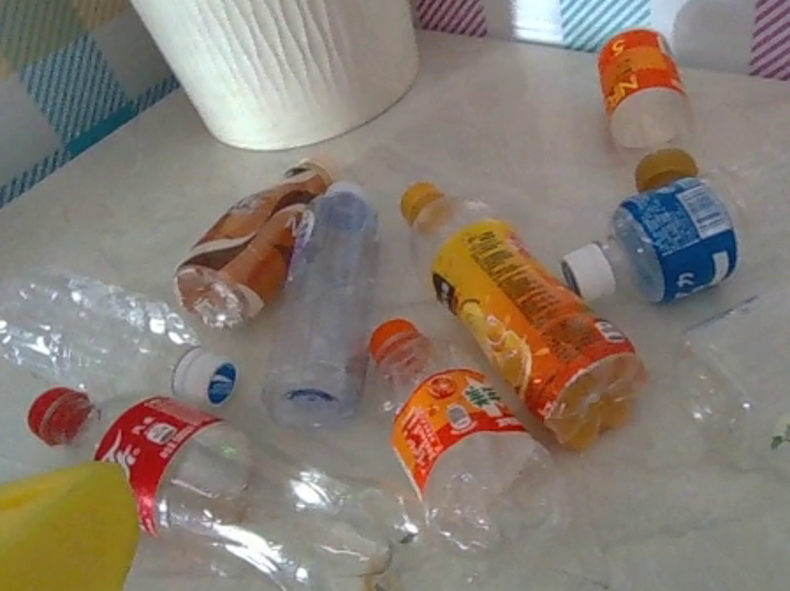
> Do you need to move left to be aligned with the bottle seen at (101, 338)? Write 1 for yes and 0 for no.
1
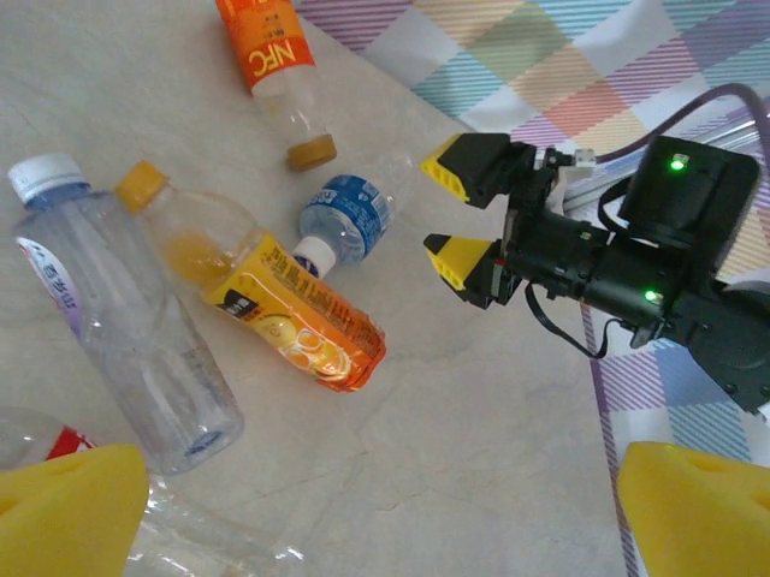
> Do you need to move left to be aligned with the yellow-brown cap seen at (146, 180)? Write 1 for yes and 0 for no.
1
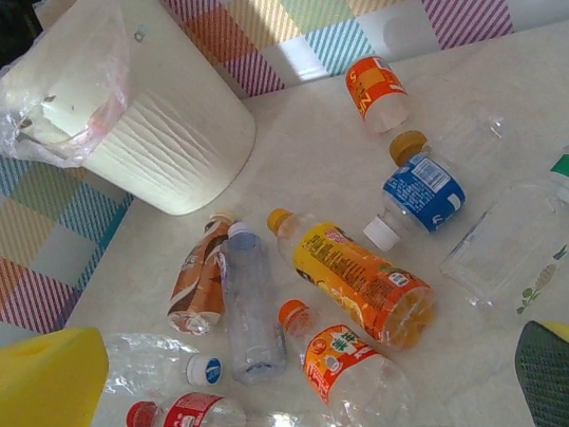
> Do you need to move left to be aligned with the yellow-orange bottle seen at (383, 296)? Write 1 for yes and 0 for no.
0
